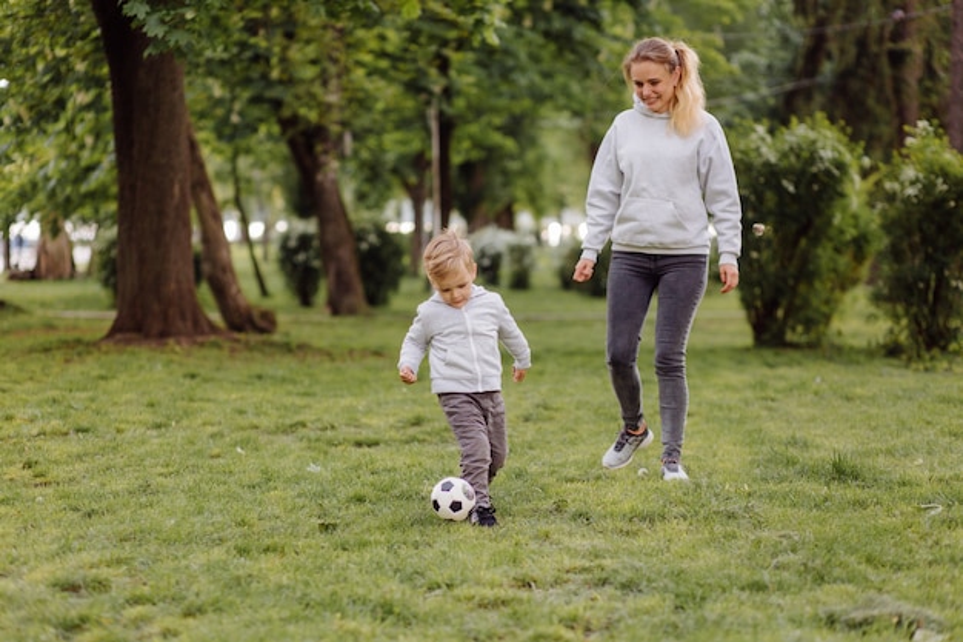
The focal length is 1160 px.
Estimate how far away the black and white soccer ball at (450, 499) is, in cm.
510.5
